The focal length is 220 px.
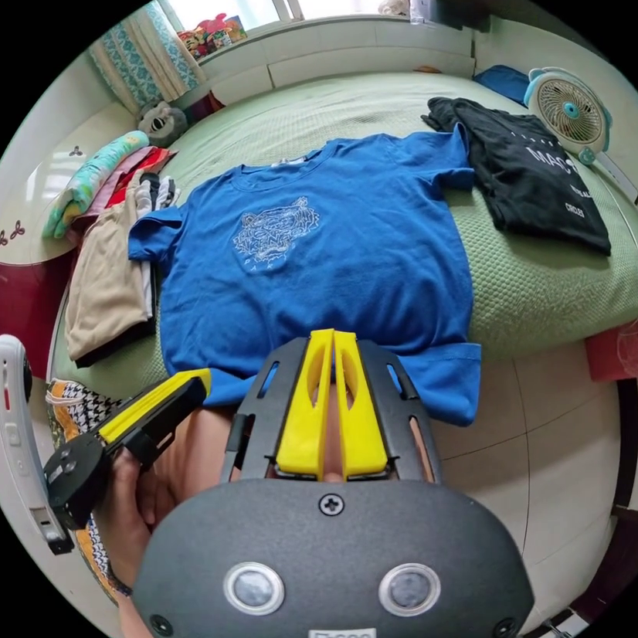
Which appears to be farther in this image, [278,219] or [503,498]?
[503,498]

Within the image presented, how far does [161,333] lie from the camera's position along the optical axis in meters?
0.281

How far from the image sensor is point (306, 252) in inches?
9.48

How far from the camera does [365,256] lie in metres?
0.218

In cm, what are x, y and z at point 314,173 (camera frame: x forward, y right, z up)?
(29.9, -1.1, 22.7)

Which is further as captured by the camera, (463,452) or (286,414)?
(463,452)

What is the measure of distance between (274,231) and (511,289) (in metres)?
0.290

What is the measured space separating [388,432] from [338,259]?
191mm

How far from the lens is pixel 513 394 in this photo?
44.1 centimetres

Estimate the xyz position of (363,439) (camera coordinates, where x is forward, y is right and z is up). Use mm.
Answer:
(62, 14, -39)

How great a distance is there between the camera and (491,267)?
18.0 cm

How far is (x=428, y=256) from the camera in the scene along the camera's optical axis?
19.8 cm

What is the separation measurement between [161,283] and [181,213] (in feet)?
0.458

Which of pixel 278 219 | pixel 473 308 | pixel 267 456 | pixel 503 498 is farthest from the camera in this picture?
pixel 503 498

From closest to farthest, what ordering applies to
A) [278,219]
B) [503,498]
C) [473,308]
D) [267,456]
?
[267,456] < [473,308] < [278,219] < [503,498]

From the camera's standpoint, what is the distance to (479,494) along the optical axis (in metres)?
0.365

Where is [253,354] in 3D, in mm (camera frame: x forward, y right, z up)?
(236, -74, -38)

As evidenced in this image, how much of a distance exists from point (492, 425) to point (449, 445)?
0.143 m

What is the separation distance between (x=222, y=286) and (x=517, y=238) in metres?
0.365

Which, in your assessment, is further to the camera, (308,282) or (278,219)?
(278,219)

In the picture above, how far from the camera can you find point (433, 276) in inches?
7.55

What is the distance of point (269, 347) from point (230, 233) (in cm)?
18.6

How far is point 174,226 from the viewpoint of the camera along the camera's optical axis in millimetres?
320
